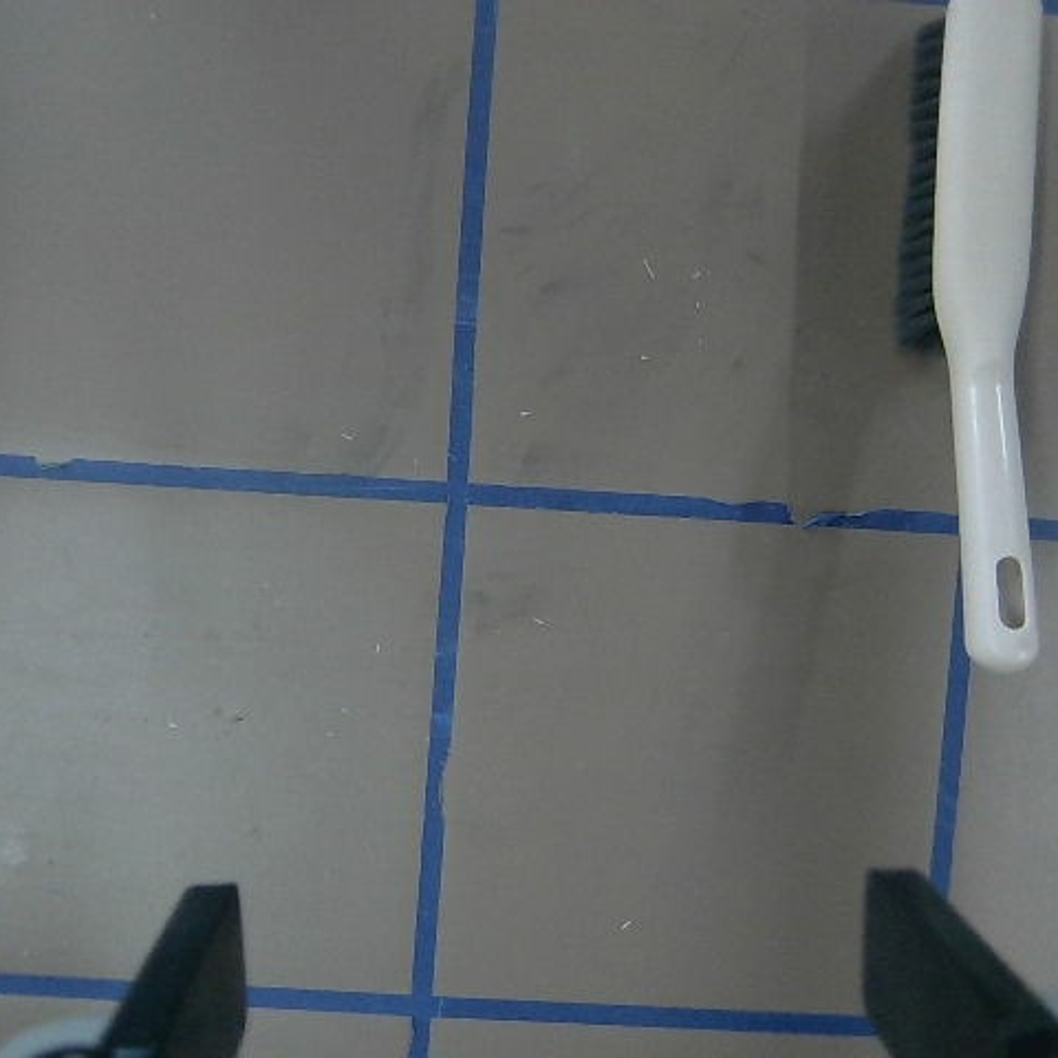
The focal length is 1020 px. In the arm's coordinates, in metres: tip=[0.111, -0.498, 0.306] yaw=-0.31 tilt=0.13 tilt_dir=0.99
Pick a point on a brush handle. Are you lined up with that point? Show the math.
Brush handle: pixel (997, 563)
Where the gripper would land: (479, 673)
Gap right in the picture ≈ 0.198 m
Gap up in the picture ≈ 0.047 m
Picture right, in the arm's axes = (cos(yaw), sin(yaw)) = (cos(-0.31), sin(-0.31)) = (0.952, -0.305)
Picture up, in the arm's axes = (-sin(yaw), cos(yaw)) = (0.305, 0.952)
Move = gap right · picture right + gap up · picture up = 0.198 · (0.952, -0.305) + 0.047 · (0.305, 0.952) = (0.203, -0.016) m
Target = tip + move = (0.111, -0.498) + (0.203, -0.016) = (0.314, -0.514) m
Distance to move = √(0.203² + (-0.016)²) = 0.204 m
Lined up (within 0.02 m)? 0.204 ≥ 0.02, so no
